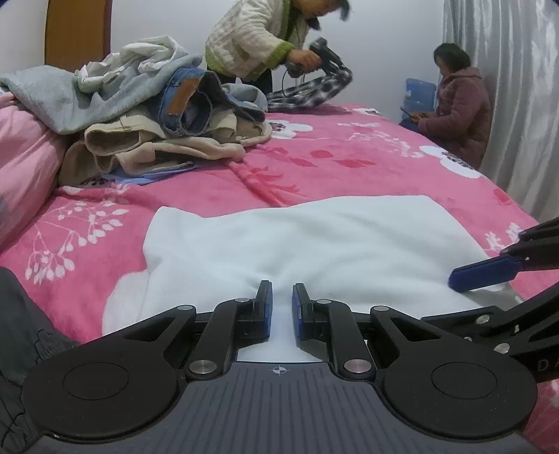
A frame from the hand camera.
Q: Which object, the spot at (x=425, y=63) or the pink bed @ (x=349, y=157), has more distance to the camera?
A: the spot at (x=425, y=63)
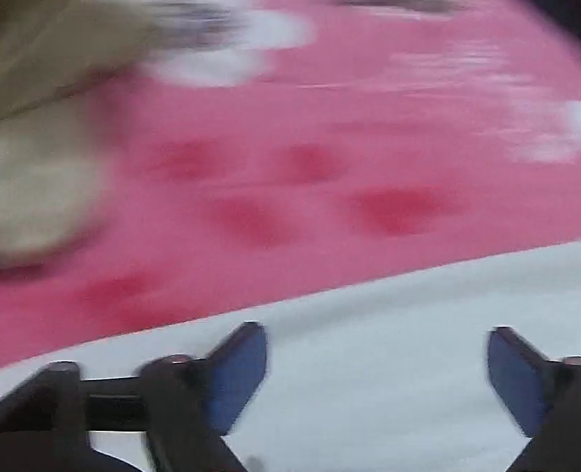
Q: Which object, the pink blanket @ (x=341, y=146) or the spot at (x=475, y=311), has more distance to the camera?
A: the pink blanket @ (x=341, y=146)
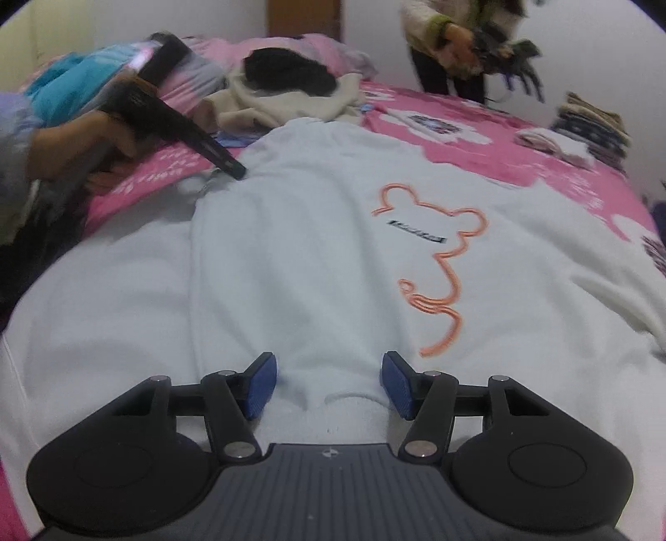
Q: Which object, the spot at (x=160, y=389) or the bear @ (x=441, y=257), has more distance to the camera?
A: the bear @ (x=441, y=257)
